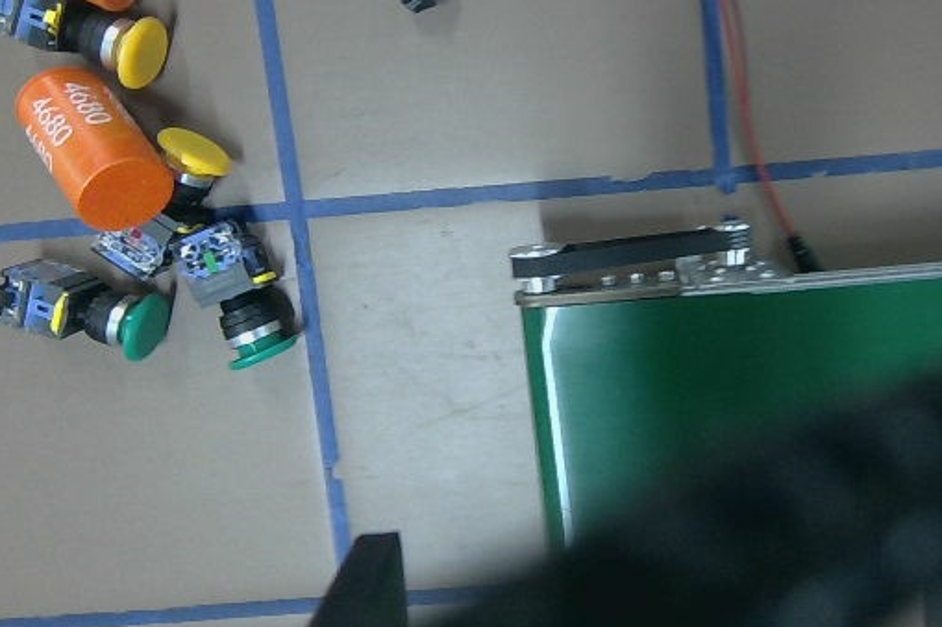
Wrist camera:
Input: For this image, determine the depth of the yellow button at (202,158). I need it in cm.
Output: 45.0 cm
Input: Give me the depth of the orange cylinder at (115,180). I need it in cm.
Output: 41.3 cm
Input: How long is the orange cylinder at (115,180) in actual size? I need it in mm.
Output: 93 mm
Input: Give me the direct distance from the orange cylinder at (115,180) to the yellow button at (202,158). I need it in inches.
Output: 1.9 in
